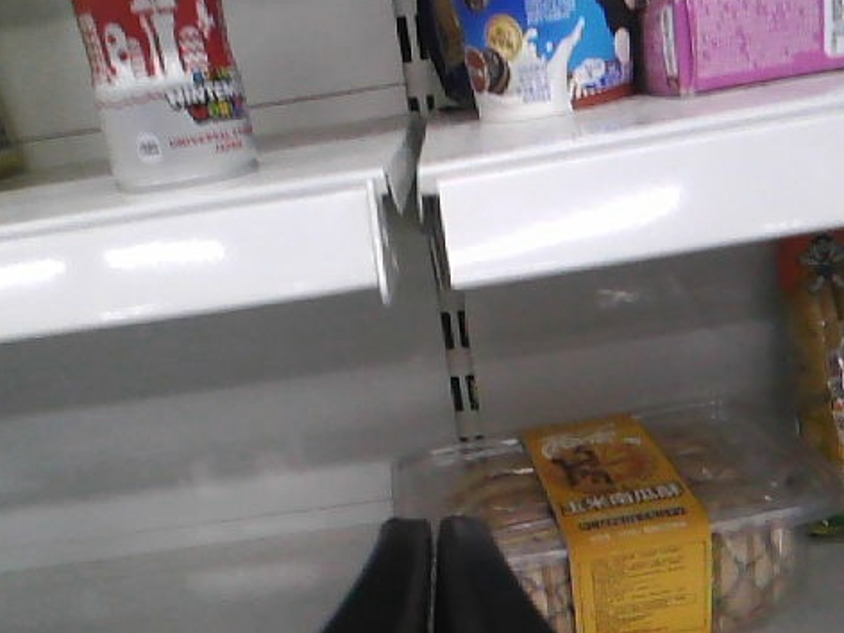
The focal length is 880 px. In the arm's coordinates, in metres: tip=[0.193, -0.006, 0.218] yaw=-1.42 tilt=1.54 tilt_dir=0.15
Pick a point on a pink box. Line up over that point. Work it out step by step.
Pink box: at (785, 24)
Where the gripper would land: below the image
Offset right in the image: about 0.132 m
Offset up in the image: about 0.229 m
Image right, in the arm's axes = (cos(yaw), sin(yaw)) = (cos(-1.42), sin(-1.42)) = (0.150, -0.989)
Image up, in the arm's axes = (-sin(yaw), cos(yaw)) = (0.989, 0.150)
Move = offset right * image right + offset up * image up = 0.132 * (0.150, -0.989) + 0.229 * (0.989, 0.150) = (0.246, -0.096) m
Target = tip + move = (0.193, -0.006) + (0.246, -0.096) = (0.439, -0.102) m
Distance to move = sqrt(0.246^2 + (-0.096)^2) = 0.264 m
Lined up before the move (within 0.02 m)? 0.264 >= 0.02, so no
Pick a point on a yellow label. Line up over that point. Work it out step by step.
Yellow label: at (635, 533)
Where the gripper would land: below the image
Offset right in the image: about 0.076 m
Offset up in the image: about 0.277 m
Image right, in the arm's axes = (cos(yaw), sin(yaw)) = (cos(-1.42), sin(-1.42)) = (0.150, -0.989)
Image up, in the arm's axes = (-sin(yaw), cos(yaw)) = (0.989, 0.150)
Move = offset right * image right + offset up * image up = 0.076 * (0.150, -0.989) + 0.277 * (0.989, 0.150) = (0.285, -0.034) m
Target = tip + move = (0.193, -0.006) + (0.285, -0.034) = (0.478, -0.040) m
Distance to move = sqrt(0.285^2 + (-0.034)^2) = 0.287 m
Lined up before the move (within 0.02 m)? 0.287 >= 0.02, so no
